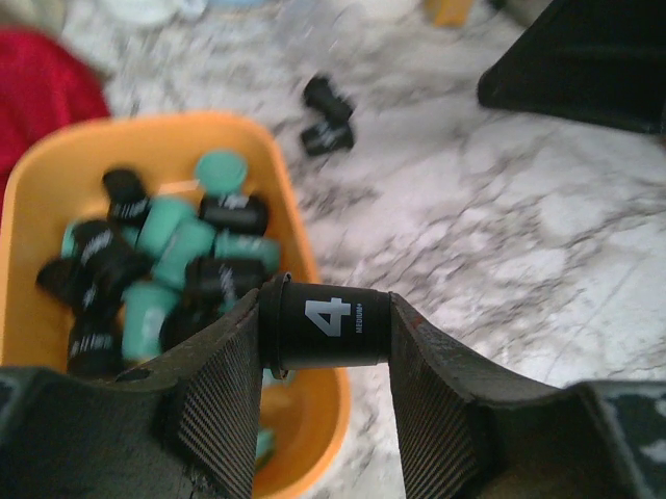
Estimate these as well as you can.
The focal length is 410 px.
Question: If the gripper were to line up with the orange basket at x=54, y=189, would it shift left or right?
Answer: left

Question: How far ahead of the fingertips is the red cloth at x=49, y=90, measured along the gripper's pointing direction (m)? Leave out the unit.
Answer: 0.222

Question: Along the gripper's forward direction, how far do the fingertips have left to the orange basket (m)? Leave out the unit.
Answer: 0.109

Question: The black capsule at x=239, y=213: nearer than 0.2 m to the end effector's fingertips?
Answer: yes

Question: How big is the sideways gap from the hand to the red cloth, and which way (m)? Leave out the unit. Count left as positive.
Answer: +0.219

